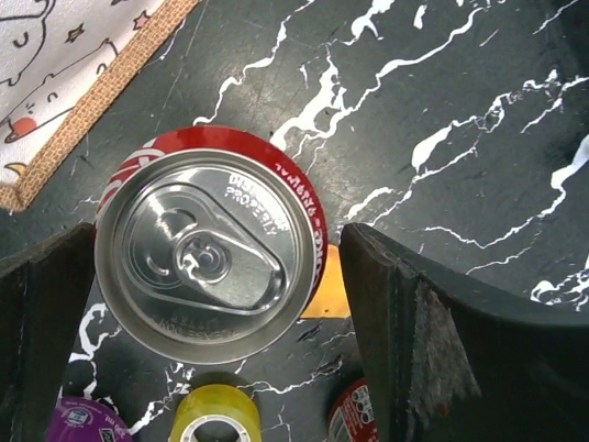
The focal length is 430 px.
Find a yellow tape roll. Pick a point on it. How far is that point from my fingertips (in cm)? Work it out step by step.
Where the fingertips would meet: pixel (219, 231), depth ≈ 14.9 cm
Yellow tape roll: pixel (225, 404), depth ≈ 21.7 cm
Forward = object depth - fingertip depth = 21.7 - 14.9 = 6.8 cm
Right of the fingertips ≈ 0.0 cm
Down from the fingertips ≈ 9.5 cm
Distance = √(forward² + right² + down²) = √(6.8² + 0.0² + 9.5²) = 11.7 cm
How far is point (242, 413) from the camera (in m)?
0.22
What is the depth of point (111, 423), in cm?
21.4
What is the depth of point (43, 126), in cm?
20.7
